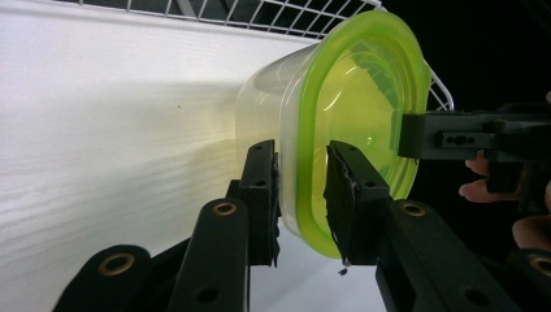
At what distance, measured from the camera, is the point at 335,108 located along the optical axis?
5.28 inches

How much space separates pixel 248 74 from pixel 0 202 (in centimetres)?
16.7

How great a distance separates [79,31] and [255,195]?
150 millimetres

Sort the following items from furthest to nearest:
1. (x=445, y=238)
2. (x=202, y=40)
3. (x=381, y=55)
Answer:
(x=202, y=40) → (x=381, y=55) → (x=445, y=238)

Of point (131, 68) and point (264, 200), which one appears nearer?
point (264, 200)

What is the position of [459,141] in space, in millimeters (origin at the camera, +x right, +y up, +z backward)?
(95, 8, -146)

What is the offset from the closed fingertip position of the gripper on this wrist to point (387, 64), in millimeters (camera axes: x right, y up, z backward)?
(45, 53, -24)

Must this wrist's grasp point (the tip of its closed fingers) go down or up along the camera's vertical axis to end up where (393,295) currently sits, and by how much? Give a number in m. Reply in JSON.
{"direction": "down", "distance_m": 0.026}

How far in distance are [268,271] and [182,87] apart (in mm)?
264

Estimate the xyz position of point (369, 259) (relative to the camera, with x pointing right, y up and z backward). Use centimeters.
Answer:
(2.7, -3.0, -8.1)

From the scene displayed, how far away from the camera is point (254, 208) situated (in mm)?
77

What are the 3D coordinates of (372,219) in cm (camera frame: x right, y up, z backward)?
(2.6, -1.7, -7.7)

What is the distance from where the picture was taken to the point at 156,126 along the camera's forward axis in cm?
16.4

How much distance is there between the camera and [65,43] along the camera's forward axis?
0.484ft

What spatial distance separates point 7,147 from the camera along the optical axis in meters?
0.123

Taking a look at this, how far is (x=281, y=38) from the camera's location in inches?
10.26

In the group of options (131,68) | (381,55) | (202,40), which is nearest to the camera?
(381,55)

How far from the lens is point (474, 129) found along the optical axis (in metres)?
0.144

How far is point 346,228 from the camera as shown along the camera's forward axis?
0.269ft

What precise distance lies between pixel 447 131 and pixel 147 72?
17.2 cm

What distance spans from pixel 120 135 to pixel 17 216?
0.055 meters

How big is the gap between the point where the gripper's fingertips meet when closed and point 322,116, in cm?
3.2

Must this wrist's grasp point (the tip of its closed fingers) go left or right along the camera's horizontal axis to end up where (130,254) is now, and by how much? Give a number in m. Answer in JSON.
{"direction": "left", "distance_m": 0.039}

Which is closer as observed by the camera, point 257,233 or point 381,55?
point 257,233

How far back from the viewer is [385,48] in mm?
130

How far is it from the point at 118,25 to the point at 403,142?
17.8 cm

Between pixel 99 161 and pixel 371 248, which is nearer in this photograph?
pixel 371 248
